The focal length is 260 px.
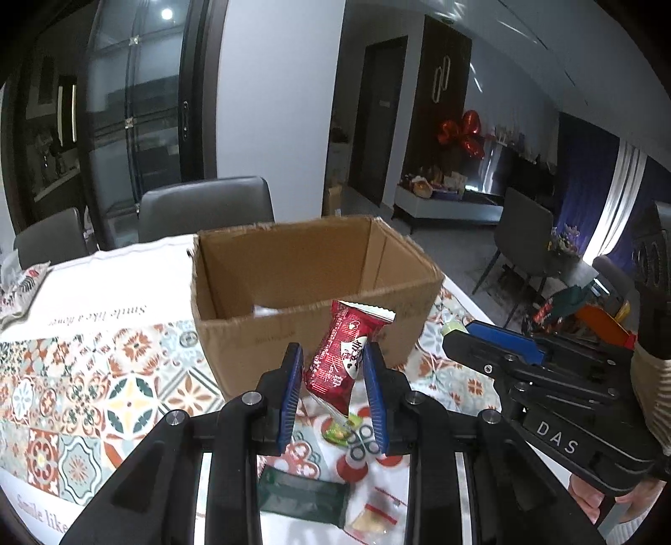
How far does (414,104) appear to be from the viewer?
193.0 centimetres

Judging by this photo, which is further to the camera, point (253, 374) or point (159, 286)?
point (159, 286)

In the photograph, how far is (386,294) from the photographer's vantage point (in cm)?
21.4

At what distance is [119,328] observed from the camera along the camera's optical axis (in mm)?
315

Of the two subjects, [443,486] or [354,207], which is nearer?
[443,486]

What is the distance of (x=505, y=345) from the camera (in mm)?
134

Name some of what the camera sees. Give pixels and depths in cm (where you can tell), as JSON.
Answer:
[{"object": "patterned tablecloth", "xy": [84, 377]}, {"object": "open cardboard box", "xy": [310, 289], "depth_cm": 37.7}, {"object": "dark green packet", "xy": [302, 499], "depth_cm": 18.2}, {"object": "red snack packet", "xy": [342, 363], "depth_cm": 11.7}]

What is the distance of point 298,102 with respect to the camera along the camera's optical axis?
1063 mm

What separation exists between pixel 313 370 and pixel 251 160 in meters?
1.329

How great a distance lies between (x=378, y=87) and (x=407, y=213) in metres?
1.702

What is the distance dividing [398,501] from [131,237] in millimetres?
1788

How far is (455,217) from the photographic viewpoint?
8.027 feet

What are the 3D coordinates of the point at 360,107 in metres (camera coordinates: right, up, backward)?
(0.364, 2.382, -2.838)

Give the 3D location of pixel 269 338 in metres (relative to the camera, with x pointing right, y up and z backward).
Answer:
(-0.048, -0.040, -0.190)

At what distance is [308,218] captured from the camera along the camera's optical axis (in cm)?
151.5

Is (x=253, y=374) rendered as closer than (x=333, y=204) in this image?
Yes

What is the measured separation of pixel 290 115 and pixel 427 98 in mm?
1657

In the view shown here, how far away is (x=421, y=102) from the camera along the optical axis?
191.2 centimetres
